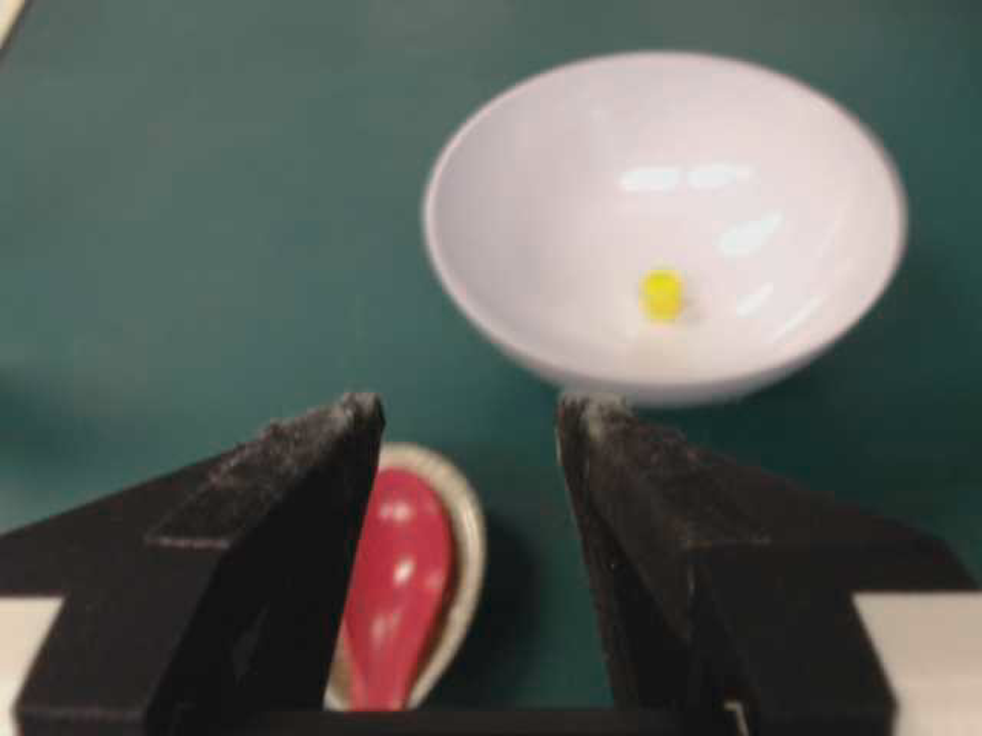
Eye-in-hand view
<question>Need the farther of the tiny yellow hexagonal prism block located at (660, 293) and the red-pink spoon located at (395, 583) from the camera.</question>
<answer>the tiny yellow hexagonal prism block</answer>
